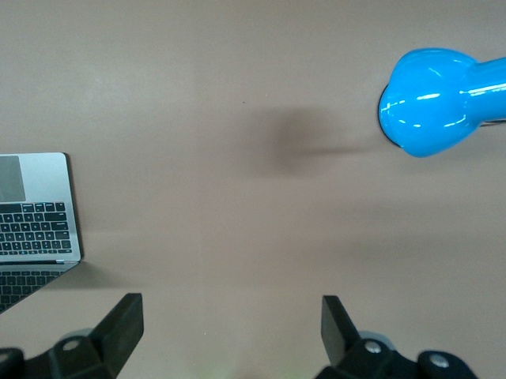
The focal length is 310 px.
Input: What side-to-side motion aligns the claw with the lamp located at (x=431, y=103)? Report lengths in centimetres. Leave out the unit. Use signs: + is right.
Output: 19.6
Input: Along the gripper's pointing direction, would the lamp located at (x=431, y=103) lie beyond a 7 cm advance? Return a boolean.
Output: true
